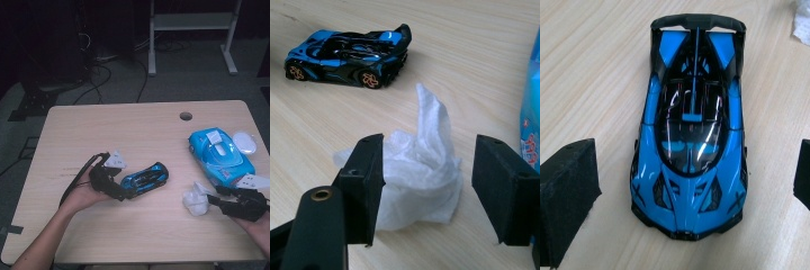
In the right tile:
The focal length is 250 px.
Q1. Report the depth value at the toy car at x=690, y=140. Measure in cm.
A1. 14.6 centimetres

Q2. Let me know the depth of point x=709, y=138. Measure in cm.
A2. 14.5 centimetres

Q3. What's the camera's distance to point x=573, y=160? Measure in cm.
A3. 7.8 centimetres

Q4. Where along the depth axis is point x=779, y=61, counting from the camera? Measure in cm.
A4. 19.8 centimetres

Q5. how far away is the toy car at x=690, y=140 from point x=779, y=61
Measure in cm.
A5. 11.2 centimetres

